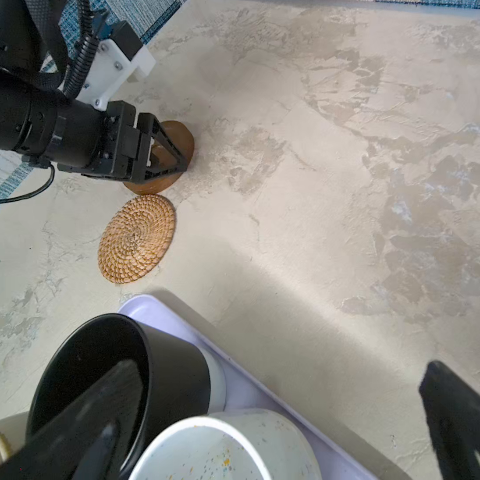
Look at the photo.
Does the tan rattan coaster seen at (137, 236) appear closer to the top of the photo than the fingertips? yes
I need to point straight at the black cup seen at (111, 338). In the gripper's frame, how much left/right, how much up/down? 114 millimeters left, 75 millimeters down
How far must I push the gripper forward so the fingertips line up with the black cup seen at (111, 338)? about 84 millimeters
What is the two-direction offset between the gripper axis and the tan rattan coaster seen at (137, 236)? 167 millimeters left, 95 millimeters down
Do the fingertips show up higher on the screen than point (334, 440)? yes
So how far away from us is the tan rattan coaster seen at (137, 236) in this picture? about 355 millimeters
